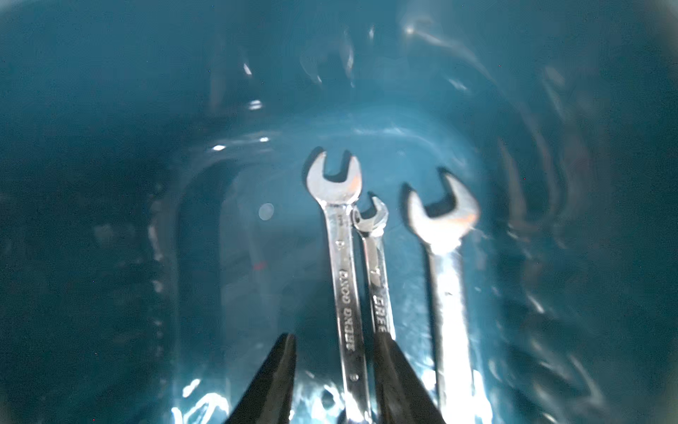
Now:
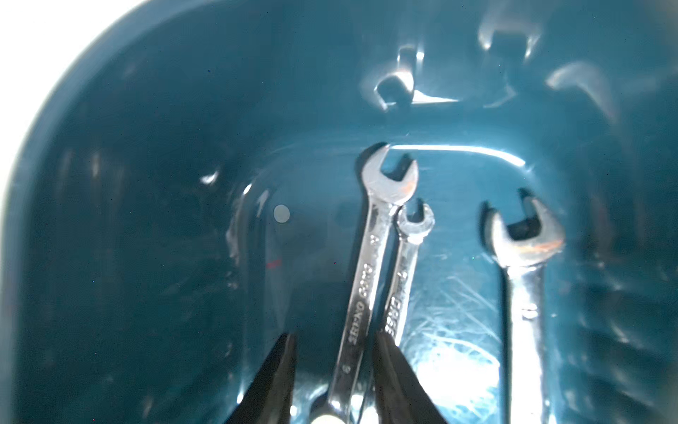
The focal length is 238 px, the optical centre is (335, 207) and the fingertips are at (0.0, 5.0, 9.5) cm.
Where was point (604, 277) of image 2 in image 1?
[517, 247]
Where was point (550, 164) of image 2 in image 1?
[461, 140]
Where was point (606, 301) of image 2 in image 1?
[521, 272]
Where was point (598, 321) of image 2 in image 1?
[517, 292]
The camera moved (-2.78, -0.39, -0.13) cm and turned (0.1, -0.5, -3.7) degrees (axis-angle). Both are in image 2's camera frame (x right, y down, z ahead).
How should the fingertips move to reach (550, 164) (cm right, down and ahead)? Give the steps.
Same point in image 1: (461, 140)
Lens distortion: small
Corrected for the turn = (461, 140) rotated by (-0.1, 0.5, 3.7) degrees = (468, 149)
Parallax in x = 468 − 550 = -82 px
Pixels from centre = 468 − 335 = 133 px
Depth = (focal length × move right − pixels from centre × move ahead) ÷ parallax = (238 × (-2.78) − 133 × (-0.13)) ÷ (-82) = (-661.64 − (-17.29)) ÷ (-82) = -644.35 ÷ (-82) = 7.9 cm
Right of the camera = (x − centre x) × depth ÷ focal length = (550 − 335) × 7.9 ÷ 238 = 7.1 cm
Down from the camera = (y − centre y) × depth ÷ focal length = (164 − 207) × 7.9 ÷ 238 = -1.4 cm
From the fingertips = (right, down, depth) − fingertips = (7.1, -1.4, 7.9) − (0.0, 5.0, 9.5) = (7.1, -6.4, -1.6) cm
Between the fingers? no
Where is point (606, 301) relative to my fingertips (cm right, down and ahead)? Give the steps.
Same point in image 1: (521, 272)
Lens distortion: small
Corrected for the turn = (521, 272) rotated by (-0.1, 0.5, 3.7) degrees = (520, 285)
Parallax in x = 520 − 606 = -86 px
Pixels from centre = 520 − 335 = 185 px
Depth = (focal length × move right − pixels from centre × move ahead) ÷ parallax = (238 × (-2.78) − 185 × (-0.13)) ÷ (-86) = (-661.64 − (-24.05)) ÷ (-86) = -637.59 ÷ (-86) = 7.4 cm
Right of the camera = (x − centre x) × depth ÷ focal length = (606 − 335) × 7.4 ÷ 238 = 8.4 cm
Down from the camera = (y − centre y) × depth ÷ focal length = (301 − 207) × 7.4 ÷ 238 = 2.9 cm
From the fingertips = (right, down, depth) − fingertips = (8.4, 2.9, 7.4) − (0.0, 5.0, 9.5) = (8.4, -2.1, -2.1) cm
Between the fingers? no
